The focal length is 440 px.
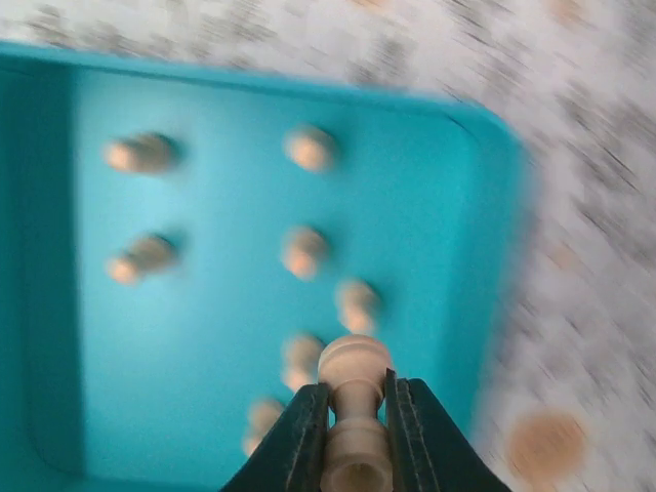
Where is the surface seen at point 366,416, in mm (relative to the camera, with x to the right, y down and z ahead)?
(7, 33, 84)

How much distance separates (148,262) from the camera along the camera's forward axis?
0.170 meters

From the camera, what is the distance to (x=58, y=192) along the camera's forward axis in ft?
0.600

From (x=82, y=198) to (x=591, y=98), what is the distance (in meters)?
0.207

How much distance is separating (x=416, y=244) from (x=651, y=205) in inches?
3.93

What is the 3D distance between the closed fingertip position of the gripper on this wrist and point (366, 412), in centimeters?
1.0

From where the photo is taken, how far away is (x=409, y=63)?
0.166 metres

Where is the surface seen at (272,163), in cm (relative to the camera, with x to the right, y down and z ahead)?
(-2.2, -3.3, 17.7)

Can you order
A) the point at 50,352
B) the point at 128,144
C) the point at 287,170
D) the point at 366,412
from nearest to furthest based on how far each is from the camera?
the point at 366,412
the point at 128,144
the point at 287,170
the point at 50,352

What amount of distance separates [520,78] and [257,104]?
0.102 meters

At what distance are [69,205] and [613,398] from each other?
25.5 cm

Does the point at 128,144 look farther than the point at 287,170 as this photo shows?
No

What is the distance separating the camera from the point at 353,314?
180mm

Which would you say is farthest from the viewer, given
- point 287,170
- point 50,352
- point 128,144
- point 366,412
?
point 50,352

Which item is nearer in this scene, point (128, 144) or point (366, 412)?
point (366, 412)

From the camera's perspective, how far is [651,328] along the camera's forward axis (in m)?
0.187

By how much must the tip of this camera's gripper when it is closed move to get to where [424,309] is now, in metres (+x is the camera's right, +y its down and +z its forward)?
(0.034, -0.007, 0.094)

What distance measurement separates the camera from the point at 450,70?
166 mm

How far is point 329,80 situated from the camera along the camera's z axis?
169mm

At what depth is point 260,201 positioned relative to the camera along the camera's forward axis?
0.180 meters

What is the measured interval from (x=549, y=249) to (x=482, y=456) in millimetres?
106

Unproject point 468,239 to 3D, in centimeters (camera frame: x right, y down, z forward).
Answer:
(5.8, -0.3, 17.8)

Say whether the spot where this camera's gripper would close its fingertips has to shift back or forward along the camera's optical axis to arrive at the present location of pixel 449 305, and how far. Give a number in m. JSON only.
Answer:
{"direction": "forward", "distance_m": 0.092}

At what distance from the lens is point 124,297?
0.193 m

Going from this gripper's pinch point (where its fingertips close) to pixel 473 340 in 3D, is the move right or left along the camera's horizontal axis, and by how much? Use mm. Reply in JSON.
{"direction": "right", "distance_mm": 53}

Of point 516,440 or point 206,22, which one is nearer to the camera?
point 206,22

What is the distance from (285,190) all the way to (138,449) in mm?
142
